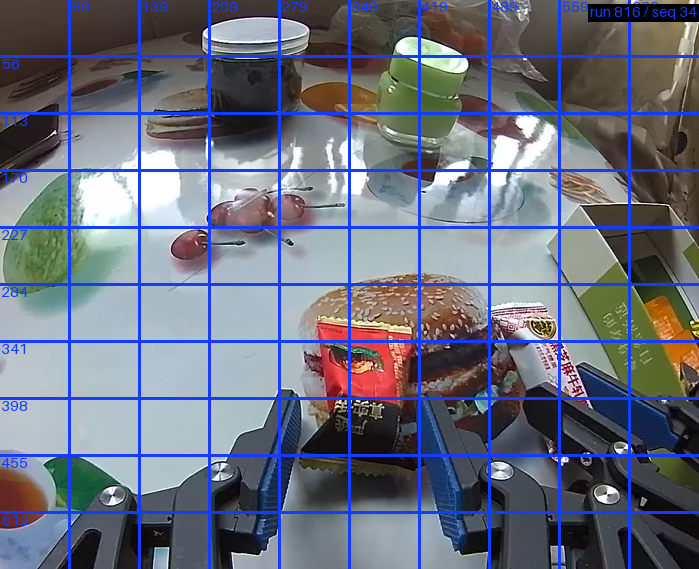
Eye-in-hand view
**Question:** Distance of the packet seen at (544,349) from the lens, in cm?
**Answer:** approx. 13.2 centimetres

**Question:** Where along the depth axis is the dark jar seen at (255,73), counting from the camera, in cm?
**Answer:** approx. 19.8 centimetres

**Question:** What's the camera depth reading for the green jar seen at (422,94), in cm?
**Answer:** approx. 20.1 centimetres

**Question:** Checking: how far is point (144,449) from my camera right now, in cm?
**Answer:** approx. 10.6 centimetres

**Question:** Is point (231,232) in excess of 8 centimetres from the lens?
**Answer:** yes

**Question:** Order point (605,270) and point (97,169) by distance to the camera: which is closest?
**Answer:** point (605,270)

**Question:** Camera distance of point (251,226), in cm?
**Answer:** approx. 17.0 centimetres

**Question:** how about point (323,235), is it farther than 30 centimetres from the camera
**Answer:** no

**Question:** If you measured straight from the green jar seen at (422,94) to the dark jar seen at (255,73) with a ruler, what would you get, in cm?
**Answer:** approx. 10.3 centimetres

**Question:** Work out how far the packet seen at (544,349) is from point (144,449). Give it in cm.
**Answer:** approx. 15.7 centimetres

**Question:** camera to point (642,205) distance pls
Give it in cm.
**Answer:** approx. 19.4 centimetres

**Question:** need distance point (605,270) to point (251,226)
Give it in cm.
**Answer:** approx. 17.8 centimetres

